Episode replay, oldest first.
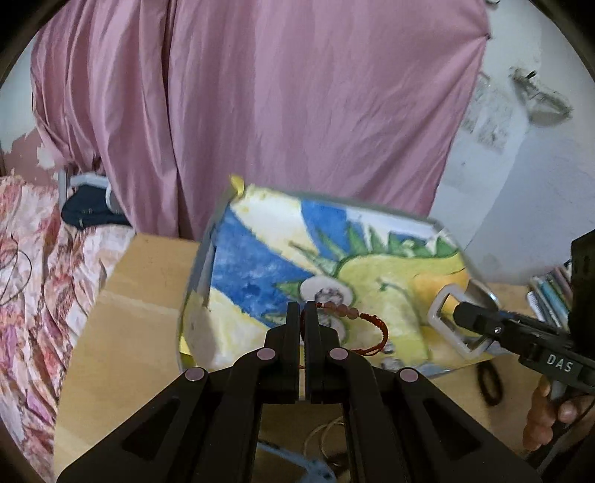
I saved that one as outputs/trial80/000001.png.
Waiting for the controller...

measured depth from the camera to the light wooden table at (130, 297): 16.7cm.
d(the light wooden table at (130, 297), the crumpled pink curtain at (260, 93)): 64.4cm.
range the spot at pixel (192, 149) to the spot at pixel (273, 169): 27.7cm.
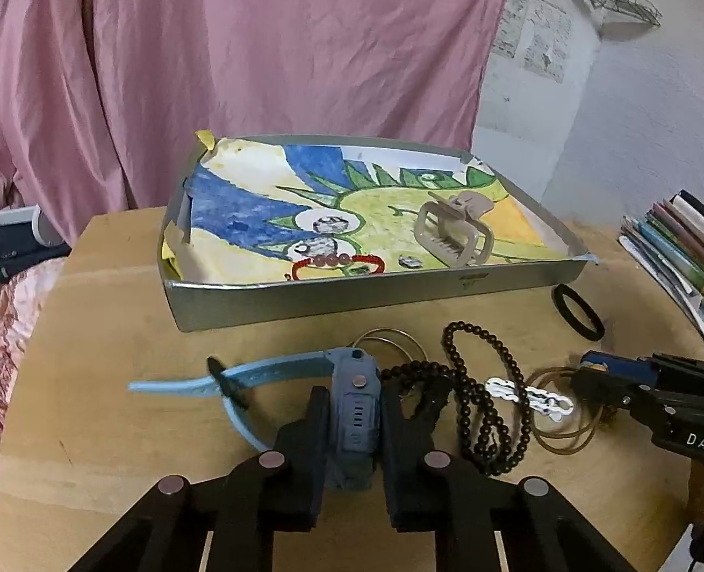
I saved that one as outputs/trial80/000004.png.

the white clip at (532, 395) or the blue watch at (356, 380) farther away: The white clip.
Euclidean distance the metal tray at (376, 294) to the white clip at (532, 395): 11.1cm.
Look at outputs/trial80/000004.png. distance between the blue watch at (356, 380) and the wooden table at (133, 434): 11.1cm.
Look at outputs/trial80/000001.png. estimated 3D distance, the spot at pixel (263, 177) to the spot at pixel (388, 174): 43.0cm.
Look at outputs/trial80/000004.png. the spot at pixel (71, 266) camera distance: 19.2cm.
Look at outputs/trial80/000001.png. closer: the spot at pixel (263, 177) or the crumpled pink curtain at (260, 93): The crumpled pink curtain at (260, 93).
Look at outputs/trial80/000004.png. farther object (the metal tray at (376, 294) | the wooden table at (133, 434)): The metal tray.
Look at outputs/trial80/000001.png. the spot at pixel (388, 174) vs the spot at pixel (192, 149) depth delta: 14.6cm.
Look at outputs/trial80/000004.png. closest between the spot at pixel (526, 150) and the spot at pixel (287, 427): The spot at pixel (287, 427).
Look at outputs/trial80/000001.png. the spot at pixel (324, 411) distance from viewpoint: 13.9cm.
